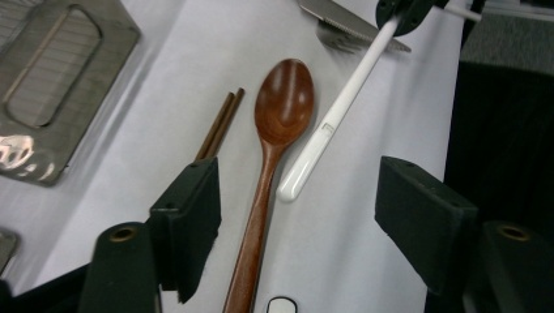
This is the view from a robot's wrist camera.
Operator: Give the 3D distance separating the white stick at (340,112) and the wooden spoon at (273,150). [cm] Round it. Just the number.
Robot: 7
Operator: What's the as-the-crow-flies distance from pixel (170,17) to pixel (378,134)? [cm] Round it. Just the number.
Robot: 21
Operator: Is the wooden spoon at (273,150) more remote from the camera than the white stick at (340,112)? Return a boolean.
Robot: True
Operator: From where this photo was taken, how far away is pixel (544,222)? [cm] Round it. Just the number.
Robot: 20
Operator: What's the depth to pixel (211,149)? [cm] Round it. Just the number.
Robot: 20
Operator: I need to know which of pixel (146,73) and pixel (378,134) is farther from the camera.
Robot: pixel (146,73)
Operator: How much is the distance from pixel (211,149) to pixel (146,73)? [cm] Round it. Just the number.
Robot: 9
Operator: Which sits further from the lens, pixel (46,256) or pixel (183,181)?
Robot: pixel (46,256)
